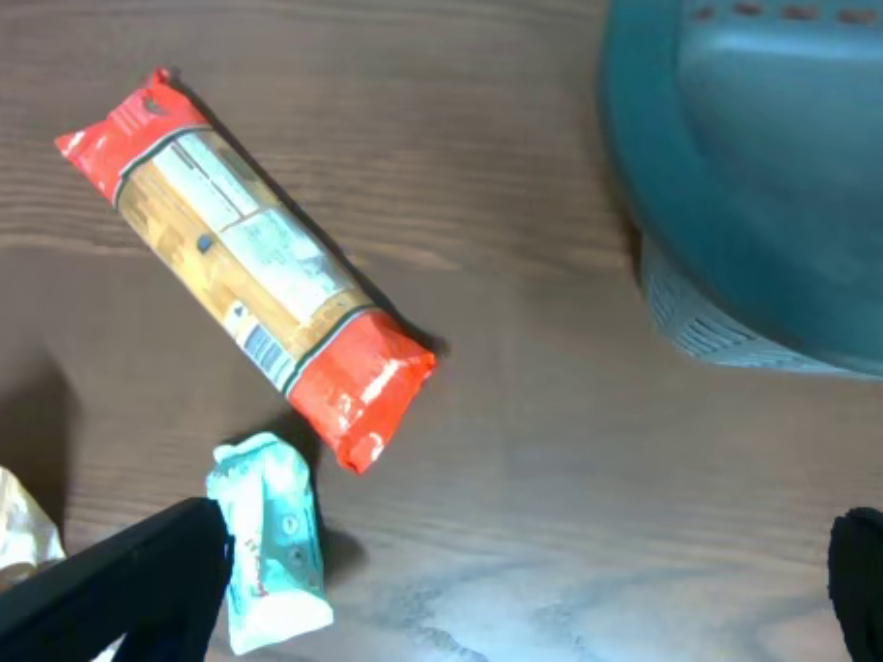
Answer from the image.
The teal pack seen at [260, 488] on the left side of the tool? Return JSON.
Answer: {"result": true}
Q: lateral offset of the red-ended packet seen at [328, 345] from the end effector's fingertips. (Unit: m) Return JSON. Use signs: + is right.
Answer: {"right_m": -0.119}
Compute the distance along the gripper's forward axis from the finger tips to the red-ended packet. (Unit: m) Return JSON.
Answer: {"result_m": 0.258}
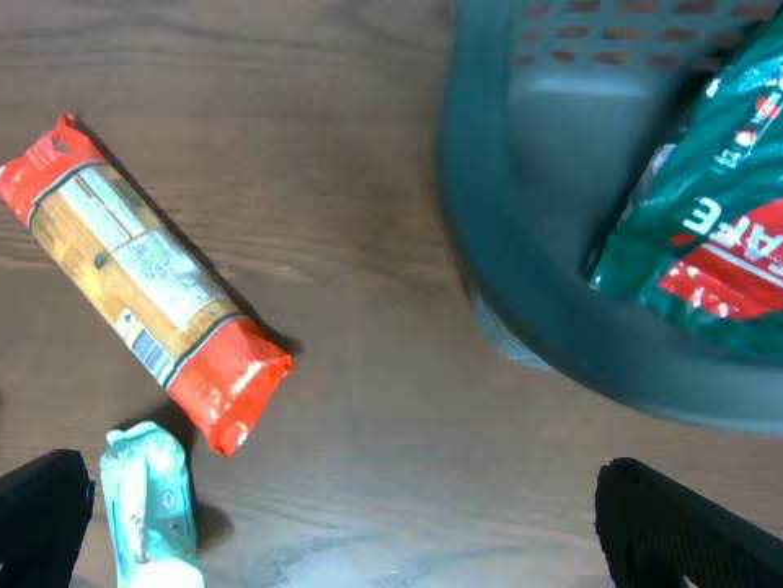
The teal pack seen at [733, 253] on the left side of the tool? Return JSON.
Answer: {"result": false}
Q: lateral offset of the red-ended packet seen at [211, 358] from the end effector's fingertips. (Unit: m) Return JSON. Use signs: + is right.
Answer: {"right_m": -0.091}
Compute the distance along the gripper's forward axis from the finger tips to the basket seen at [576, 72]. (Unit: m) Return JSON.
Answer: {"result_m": 0.368}
